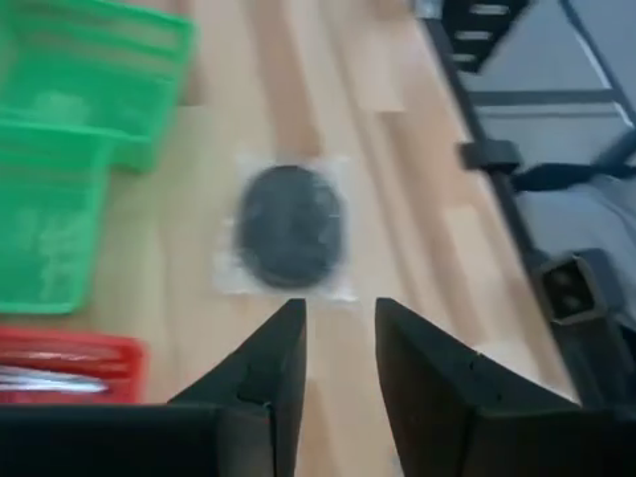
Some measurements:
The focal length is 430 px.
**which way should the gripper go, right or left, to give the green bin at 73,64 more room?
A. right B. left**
A.

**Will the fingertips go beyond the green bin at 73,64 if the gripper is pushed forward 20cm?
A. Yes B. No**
B.

